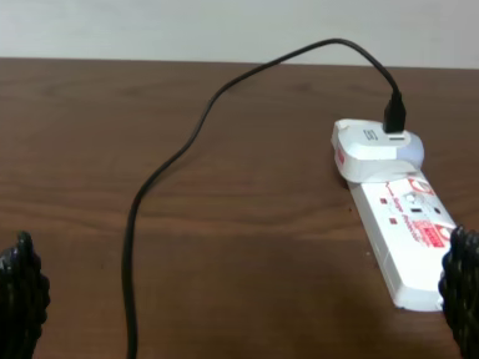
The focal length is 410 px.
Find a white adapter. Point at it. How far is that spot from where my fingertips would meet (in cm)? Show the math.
Where the fingertips would meet: pixel (236, 281), depth ≈ 9.5 cm
White adapter: pixel (408, 222), depth ≈ 30.2 cm
Ahead = object depth − fingertip depth = 30.2 − 9.5 = 20.7 cm
Right of the fingertips ≈ 12.9 cm
Down from the fingertips ≈ 3.2 cm
Total distance = √(ahead² + right² + down²) = √(20.7² + 12.9² + 3.2²) = 24.6 cm
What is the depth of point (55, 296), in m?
0.27
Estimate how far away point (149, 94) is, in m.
0.53
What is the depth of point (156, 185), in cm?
37.4
